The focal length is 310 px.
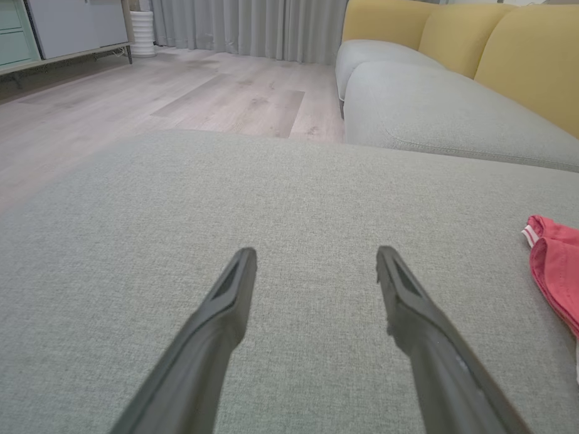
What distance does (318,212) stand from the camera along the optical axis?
0.295 meters

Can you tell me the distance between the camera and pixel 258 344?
190 millimetres

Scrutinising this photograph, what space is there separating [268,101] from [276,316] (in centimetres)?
198.5

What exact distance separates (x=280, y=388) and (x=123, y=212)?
0.217 m

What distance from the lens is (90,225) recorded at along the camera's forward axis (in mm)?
278

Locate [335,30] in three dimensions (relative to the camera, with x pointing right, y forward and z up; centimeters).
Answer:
(49.4, 326.8, 197.8)

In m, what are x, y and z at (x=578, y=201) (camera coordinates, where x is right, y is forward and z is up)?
(0.356, 0.341, 0.021)

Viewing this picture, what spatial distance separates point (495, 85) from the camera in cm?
124.3

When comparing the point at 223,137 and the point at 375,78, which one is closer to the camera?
the point at 223,137

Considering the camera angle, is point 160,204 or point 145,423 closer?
point 145,423

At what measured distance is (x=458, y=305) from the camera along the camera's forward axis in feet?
0.695

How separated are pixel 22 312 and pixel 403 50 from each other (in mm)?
2363

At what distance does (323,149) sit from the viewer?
1.442 ft

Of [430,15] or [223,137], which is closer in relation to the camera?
[223,137]

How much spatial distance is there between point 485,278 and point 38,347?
31.4cm

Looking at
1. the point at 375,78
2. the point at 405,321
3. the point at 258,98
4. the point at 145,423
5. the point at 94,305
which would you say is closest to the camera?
the point at 145,423

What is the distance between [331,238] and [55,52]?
7.825ft

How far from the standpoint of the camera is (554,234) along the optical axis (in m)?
0.242

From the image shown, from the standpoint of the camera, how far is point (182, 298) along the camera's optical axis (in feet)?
0.705

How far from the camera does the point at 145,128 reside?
148.9 cm

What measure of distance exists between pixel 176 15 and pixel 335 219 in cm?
404.2

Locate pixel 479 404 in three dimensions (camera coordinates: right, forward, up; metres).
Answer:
(0.036, 0.052, -0.035)

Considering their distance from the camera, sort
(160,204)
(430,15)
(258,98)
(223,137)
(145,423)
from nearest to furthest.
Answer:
(145,423), (160,204), (223,137), (258,98), (430,15)
